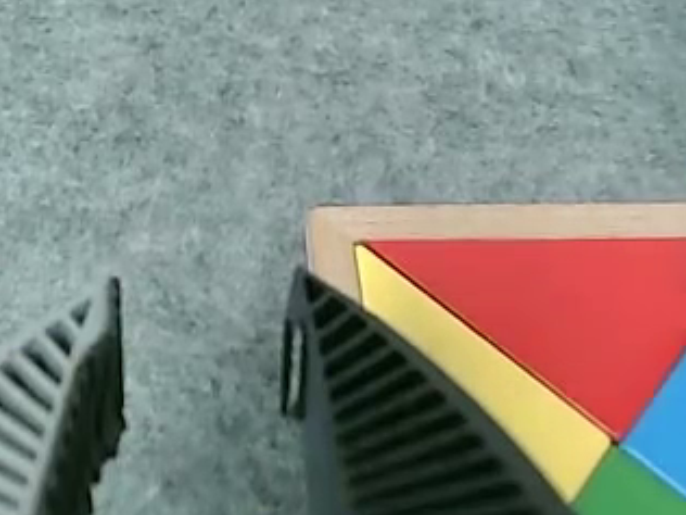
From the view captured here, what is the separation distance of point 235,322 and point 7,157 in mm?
73

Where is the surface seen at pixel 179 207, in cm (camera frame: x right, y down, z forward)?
(-4.0, -1.2, 24.0)

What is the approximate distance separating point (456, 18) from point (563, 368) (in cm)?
11.3

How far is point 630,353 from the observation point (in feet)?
0.755

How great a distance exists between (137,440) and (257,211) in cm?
6.4

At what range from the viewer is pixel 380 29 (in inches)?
11.03

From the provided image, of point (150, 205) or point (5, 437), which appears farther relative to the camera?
point (150, 205)

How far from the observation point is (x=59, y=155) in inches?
9.54

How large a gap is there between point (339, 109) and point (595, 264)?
7.6 centimetres

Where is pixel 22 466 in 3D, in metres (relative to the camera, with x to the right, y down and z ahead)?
(-0.031, 0.020, 0.095)

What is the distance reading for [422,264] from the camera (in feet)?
0.764

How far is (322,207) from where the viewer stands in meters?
0.237

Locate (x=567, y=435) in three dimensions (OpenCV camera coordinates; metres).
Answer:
(0.047, 0.037, 0.218)

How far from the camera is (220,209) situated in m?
0.242

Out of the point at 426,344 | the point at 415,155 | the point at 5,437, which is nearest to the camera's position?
the point at 5,437

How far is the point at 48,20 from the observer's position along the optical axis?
26.4 cm

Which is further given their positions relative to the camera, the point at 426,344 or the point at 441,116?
the point at 441,116

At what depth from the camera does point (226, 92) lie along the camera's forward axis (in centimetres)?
26.1

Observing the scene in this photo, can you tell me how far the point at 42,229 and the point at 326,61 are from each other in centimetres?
9.2

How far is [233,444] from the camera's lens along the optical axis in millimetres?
214

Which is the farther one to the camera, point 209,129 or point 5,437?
point 209,129

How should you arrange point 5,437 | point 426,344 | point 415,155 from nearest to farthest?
point 5,437 < point 426,344 < point 415,155
